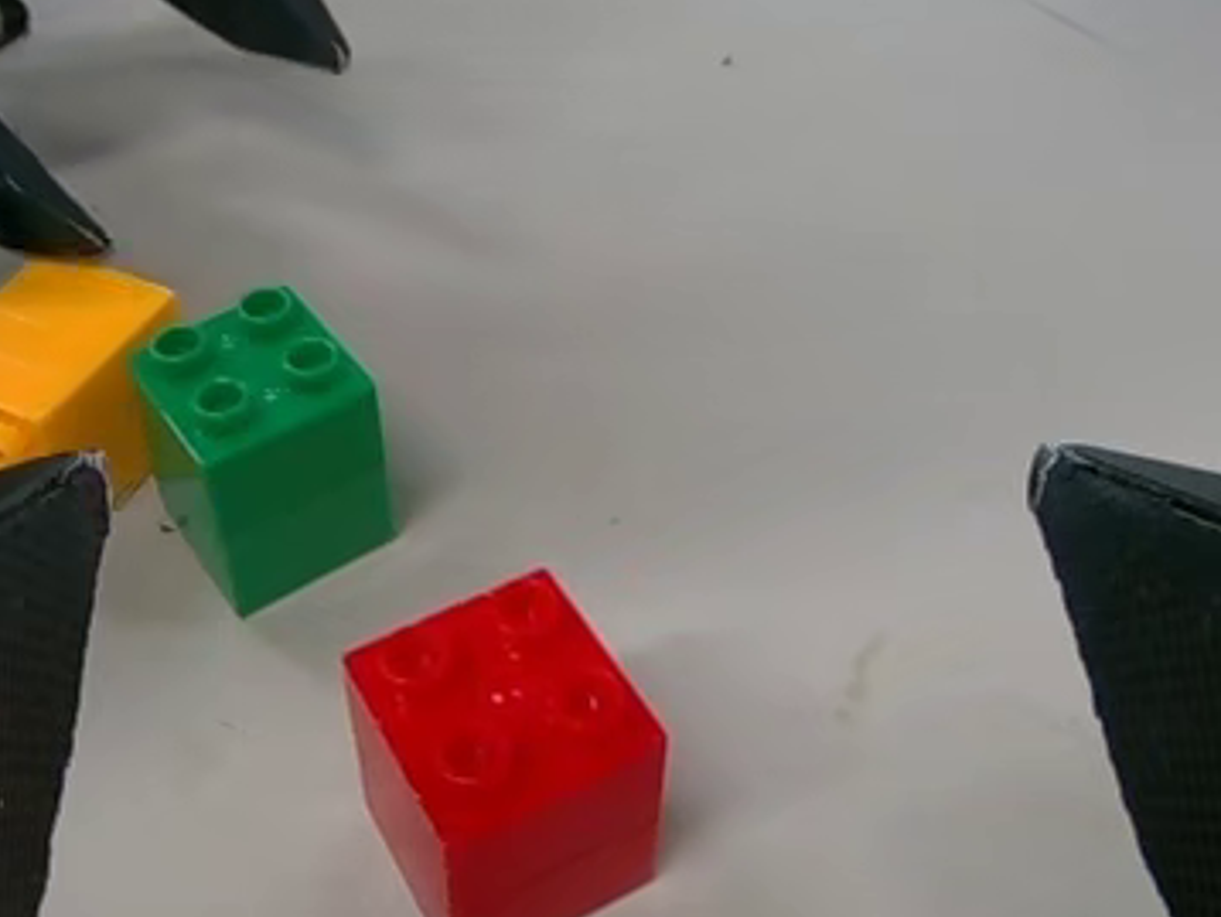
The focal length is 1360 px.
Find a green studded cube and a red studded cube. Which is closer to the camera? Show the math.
Green studded cube: pixel (267, 434), depth ≈ 20.8 cm
Red studded cube: pixel (509, 748), depth ≈ 16.3 cm
Comparison: 16.3 < 20.8
Closer to the camera: red studded cube
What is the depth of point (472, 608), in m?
0.178
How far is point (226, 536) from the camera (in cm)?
21.5
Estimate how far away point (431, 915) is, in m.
0.178
